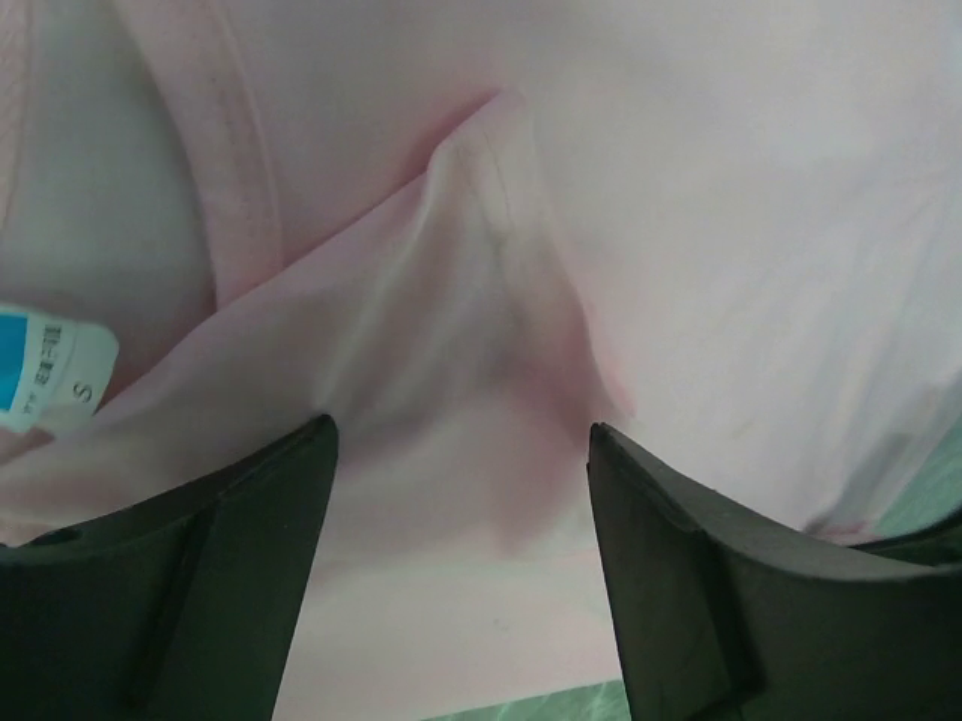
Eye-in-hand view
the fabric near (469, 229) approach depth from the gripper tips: 3 cm
